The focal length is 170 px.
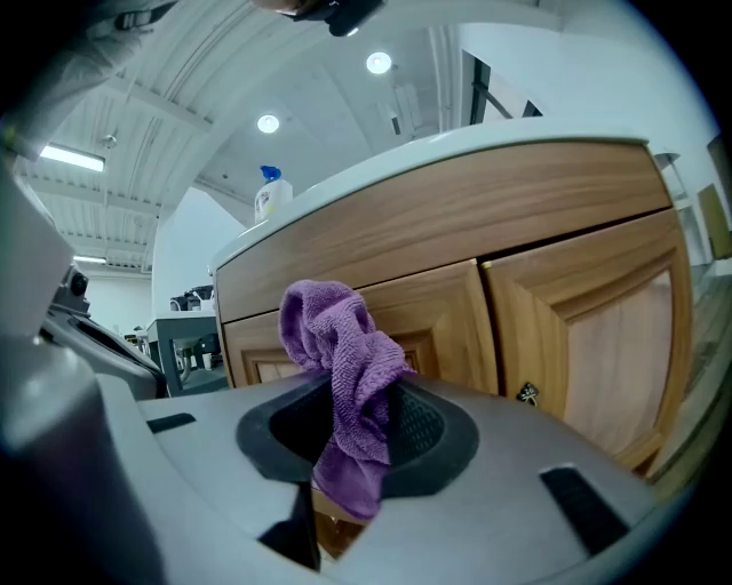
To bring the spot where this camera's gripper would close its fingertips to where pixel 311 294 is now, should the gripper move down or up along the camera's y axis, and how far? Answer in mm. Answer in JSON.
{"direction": "up", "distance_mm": 49}

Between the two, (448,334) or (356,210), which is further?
(356,210)

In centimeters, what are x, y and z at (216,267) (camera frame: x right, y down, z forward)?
(-19.7, -2.6, 19.2)

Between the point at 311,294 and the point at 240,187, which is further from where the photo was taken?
the point at 240,187

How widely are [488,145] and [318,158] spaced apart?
5697 mm

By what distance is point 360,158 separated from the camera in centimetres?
461.1

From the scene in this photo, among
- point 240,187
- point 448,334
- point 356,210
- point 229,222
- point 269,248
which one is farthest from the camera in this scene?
point 240,187

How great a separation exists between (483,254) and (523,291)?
3.3 centimetres

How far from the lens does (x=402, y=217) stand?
4.23 inches

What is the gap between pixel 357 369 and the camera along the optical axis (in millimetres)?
77

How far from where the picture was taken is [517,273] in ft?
0.265

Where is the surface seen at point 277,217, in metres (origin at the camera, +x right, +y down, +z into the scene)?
(-0.081, -0.067, 0.149)

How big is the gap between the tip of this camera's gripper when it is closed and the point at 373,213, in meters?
0.106

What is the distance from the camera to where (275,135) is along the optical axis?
3168 mm

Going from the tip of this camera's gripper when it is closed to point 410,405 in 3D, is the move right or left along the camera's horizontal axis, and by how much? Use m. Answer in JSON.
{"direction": "right", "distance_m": 0.028}

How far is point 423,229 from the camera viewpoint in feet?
0.336

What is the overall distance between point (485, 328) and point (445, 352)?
0.091ft

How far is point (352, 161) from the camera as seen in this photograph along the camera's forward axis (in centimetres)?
465.6

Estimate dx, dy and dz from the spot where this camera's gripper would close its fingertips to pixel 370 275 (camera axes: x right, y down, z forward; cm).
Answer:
(1.2, -6.1, 0.8)

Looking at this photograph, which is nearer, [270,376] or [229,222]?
[270,376]

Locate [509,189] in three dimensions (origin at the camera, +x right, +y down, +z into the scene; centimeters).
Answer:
(9.4, -6.3, 8.2)

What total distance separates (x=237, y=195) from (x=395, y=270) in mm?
6418

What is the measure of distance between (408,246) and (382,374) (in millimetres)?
76

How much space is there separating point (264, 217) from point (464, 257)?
0.181m

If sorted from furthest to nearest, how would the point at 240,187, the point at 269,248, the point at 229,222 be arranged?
the point at 240,187, the point at 229,222, the point at 269,248

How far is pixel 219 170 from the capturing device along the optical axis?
11.060ft

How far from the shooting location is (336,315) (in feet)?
0.306
